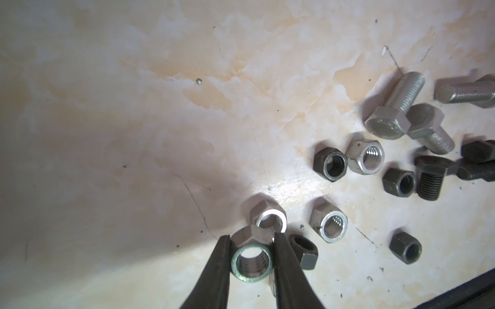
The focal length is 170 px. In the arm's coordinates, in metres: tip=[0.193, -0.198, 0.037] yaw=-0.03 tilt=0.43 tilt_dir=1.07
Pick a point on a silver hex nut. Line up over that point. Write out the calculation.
Silver hex nut: at (251, 263)
Spot straight below the gripper: (248, 247)
Gap right in the picture ≈ 0.002 m
Gap up in the picture ≈ -0.011 m
Picture right, in the arm's axes = (cos(yaw), sin(yaw)) = (cos(-0.03), sin(-0.03)) = (1.000, -0.030)
Picture up, in the arm's axes = (-sin(yaw), cos(yaw)) = (0.030, 1.000)
Move = gap right × picture right + gap up × picture up = 0.002 × (1.000, -0.030) + (-0.011) × (0.030, 1.000) = (0.002, -0.011) m
New position = tip + move = (0.193, -0.198) + (0.002, -0.011) = (0.195, -0.209) m
Length of the move = √(0.002² + (-0.011)²) = 0.011 m
Lined up before the move (within 0.02 m)? 0.011 < 0.02, so yes
